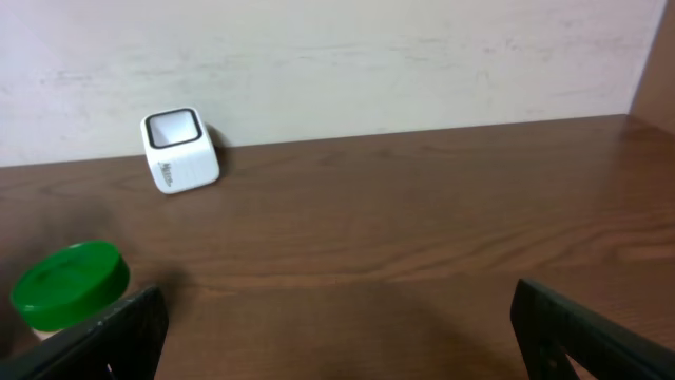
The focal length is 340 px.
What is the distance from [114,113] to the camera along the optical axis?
22.64 inches

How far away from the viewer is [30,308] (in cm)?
20.8

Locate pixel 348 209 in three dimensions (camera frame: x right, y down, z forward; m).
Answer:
(0.017, 0.025, 0.416)

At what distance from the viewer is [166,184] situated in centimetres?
46.8

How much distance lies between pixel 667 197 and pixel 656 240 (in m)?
0.096

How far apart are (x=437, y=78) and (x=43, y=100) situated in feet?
2.136

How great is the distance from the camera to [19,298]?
0.216 meters

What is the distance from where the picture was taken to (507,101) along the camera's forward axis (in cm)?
59.0

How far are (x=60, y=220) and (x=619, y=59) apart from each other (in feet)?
2.885

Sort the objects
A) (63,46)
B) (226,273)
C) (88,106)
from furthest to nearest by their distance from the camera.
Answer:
(88,106) > (63,46) > (226,273)

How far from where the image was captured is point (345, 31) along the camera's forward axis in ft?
1.714

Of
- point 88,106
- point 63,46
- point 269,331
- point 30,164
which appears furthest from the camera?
point 30,164

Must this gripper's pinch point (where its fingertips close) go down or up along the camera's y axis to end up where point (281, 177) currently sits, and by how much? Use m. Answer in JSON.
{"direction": "up", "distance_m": 0.050}

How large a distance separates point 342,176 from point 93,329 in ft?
1.389

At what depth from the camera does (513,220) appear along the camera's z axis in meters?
0.376

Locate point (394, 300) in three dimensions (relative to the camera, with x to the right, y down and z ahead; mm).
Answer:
(52, 96, 294)

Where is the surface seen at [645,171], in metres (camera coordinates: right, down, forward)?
(0.404, -0.022, 0.440)

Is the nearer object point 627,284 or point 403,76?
point 627,284

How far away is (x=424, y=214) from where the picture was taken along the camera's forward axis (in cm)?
39.6

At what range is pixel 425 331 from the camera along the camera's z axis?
0.266 metres

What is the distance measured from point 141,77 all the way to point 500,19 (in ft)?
1.874

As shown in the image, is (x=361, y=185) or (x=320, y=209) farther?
(x=361, y=185)

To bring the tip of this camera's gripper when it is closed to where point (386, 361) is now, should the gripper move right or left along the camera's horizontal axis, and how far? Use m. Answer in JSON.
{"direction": "right", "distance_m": 0.038}

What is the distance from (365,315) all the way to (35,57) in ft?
2.053

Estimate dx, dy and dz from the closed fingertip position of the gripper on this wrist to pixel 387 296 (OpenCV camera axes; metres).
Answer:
(0.047, 0.059, 0.204)

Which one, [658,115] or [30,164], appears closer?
[658,115]

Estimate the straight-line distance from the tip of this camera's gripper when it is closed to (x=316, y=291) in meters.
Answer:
0.223
